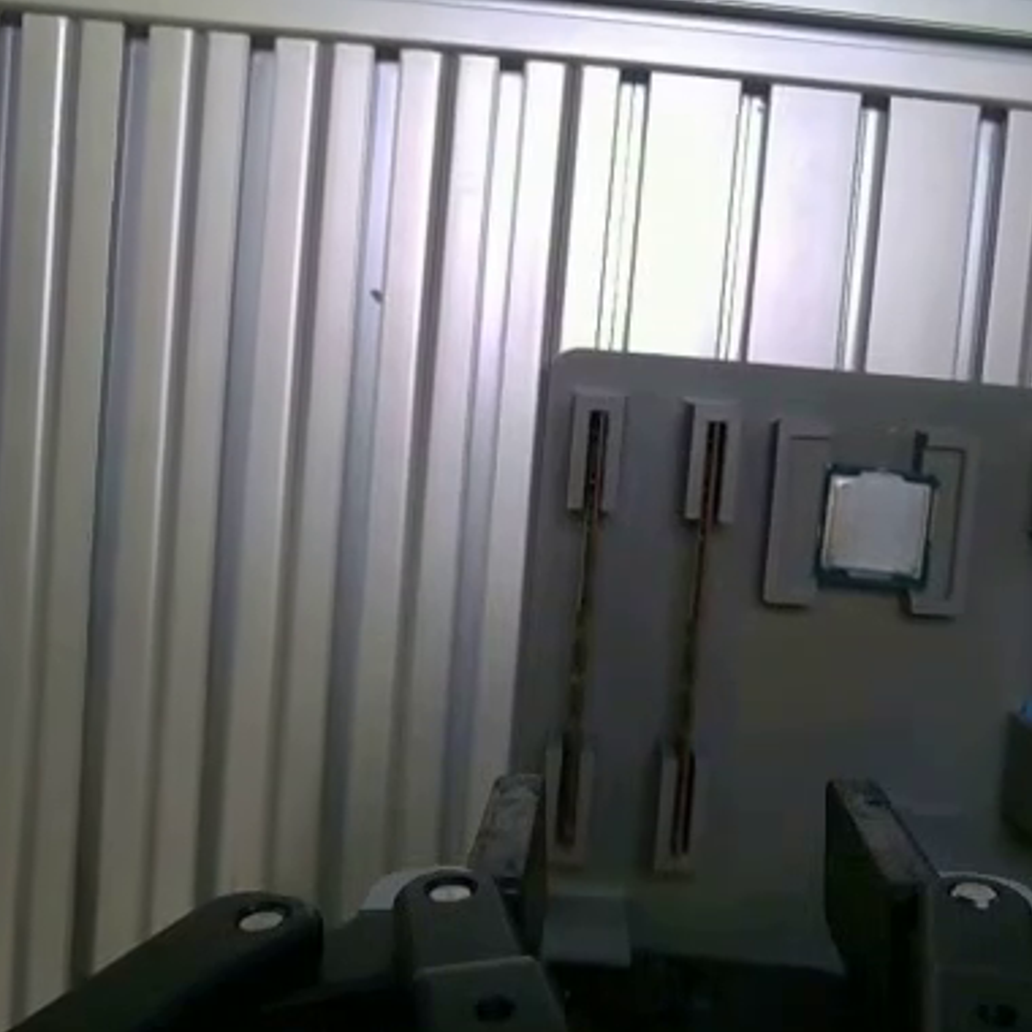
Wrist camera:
1. Should someone behind the camera, looking the same way, grab the grey tray @ (826, 710) with their left or right hand if they want to reach across their body?
Left
2. Always grabbing the leftmost remaining item in view, which of the square processor or the ram gets picked second?
The square processor
3. To avoid crossing, the arm entering from the image's right edge should take which object, the ram or the square processor?
The square processor
